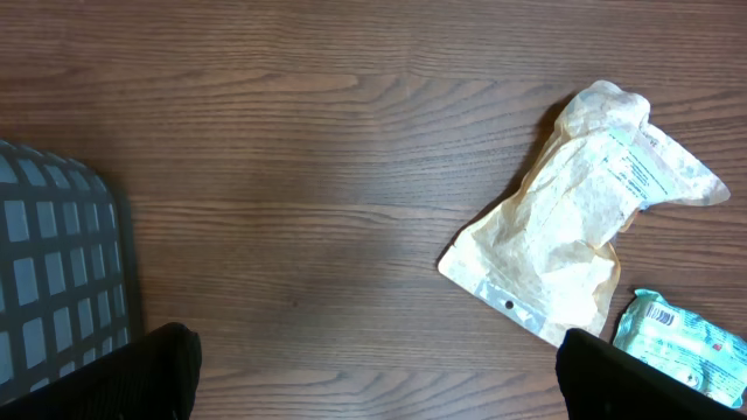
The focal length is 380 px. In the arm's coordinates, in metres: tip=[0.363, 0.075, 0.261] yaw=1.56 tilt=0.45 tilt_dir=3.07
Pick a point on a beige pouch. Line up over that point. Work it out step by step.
Beige pouch: at (530, 258)
Where the gripper would land: (365, 244)
Gap right in the picture ≈ 0.144 m
Gap up in the picture ≈ -0.008 m
Picture right, in the arm's axes = (cos(yaw), sin(yaw)) = (cos(1.56), sin(1.56)) = (0.011, 1.000)
Picture up, in the arm's axes = (-sin(yaw), cos(yaw)) = (-1.000, 0.011)
Move = gap right · picture right + gap up · picture up = 0.144 · (0.011, 1.000) + (-0.008) · (-1.000, 0.011) = (0.010, 0.144) m
New position = tip + move = (0.363, 0.075) + (0.010, 0.144) = (0.373, 0.219) m
Distance to move = √(0.010² + 0.144²) = 0.144 m
Already lined up (within 0.02 m)? 0.144 ≥ 0.02, so no
